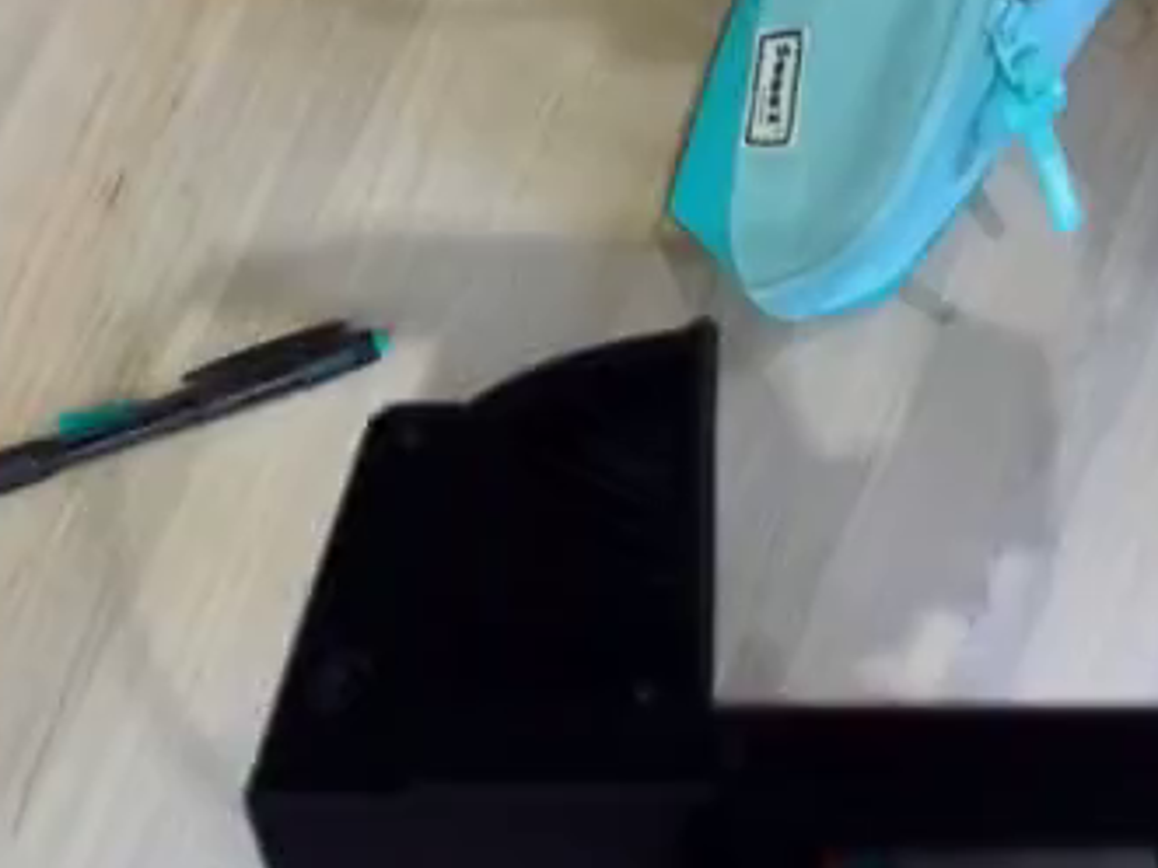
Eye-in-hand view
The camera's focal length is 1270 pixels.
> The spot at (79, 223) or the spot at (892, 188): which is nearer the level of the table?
the spot at (79, 223)
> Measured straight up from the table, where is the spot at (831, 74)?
5.8 cm
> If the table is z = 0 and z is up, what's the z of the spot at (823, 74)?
5.6 cm
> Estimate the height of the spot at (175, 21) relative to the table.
0.0 cm
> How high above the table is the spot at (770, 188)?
4.4 cm
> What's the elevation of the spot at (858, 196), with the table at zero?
6.7 cm
